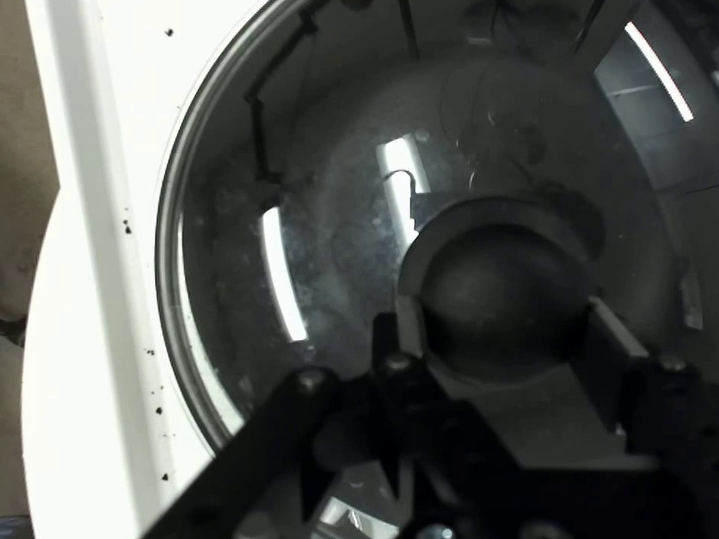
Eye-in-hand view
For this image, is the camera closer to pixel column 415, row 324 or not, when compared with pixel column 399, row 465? No.
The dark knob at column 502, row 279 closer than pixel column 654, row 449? No.
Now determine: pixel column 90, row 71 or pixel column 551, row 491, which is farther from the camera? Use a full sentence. In this photo, of pixel column 90, row 71 and pixel column 551, row 491, the more distant one is pixel column 90, row 71.
